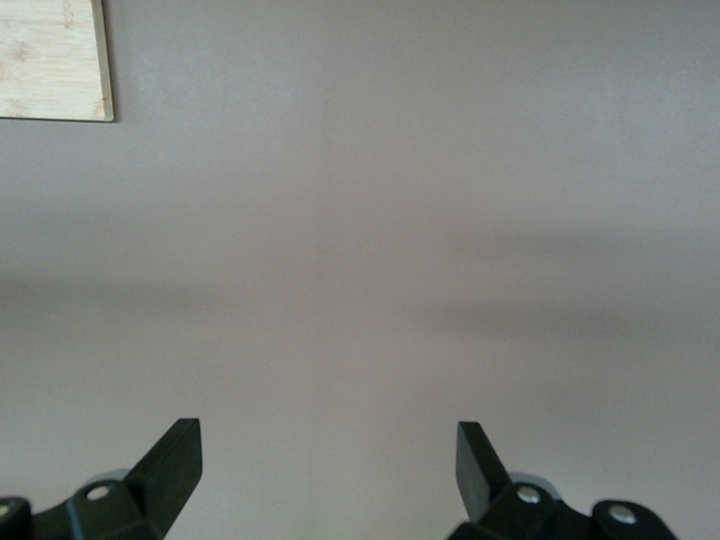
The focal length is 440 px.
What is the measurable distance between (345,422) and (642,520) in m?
0.511

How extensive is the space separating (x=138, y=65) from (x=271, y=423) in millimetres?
456

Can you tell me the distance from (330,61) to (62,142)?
0.318 meters

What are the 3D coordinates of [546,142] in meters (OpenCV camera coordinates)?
(0.197, -0.140, 0.467)

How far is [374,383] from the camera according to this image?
1.825 feet

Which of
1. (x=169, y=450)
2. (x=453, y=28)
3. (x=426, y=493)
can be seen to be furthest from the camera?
(x=426, y=493)

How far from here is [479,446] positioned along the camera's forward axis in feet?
0.417

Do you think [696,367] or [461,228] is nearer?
[461,228]

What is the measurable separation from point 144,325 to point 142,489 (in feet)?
1.599

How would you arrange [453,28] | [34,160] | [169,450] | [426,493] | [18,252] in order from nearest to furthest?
[169,450] → [453,28] → [34,160] → [18,252] → [426,493]

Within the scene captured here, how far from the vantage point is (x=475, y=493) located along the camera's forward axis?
0.410ft

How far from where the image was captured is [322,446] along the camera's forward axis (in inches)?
23.07

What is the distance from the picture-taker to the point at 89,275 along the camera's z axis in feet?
1.749

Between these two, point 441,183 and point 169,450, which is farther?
point 441,183

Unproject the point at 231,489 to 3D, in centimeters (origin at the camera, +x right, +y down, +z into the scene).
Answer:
(-18.7, 31.0, 61.4)

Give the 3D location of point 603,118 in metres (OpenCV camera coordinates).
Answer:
(0.255, -0.162, 0.457)

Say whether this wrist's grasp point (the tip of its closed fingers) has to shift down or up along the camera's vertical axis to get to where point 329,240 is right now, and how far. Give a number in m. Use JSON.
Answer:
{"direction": "up", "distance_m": 0.096}

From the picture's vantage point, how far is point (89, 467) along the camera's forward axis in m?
0.614

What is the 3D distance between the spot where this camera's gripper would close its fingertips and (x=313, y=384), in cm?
40.9

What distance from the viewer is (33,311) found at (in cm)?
55.0

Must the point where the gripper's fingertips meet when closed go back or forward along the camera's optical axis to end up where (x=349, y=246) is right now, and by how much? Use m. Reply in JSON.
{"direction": "forward", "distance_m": 0.345}

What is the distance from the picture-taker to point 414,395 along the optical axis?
1.832 feet

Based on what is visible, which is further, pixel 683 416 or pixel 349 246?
pixel 683 416

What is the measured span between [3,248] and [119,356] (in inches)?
7.44

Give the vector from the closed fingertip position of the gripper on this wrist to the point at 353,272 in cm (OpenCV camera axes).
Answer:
(0.0, -5.8, 35.3)

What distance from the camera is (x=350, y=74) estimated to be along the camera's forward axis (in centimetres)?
45.7

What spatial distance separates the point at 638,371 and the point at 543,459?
0.167 m
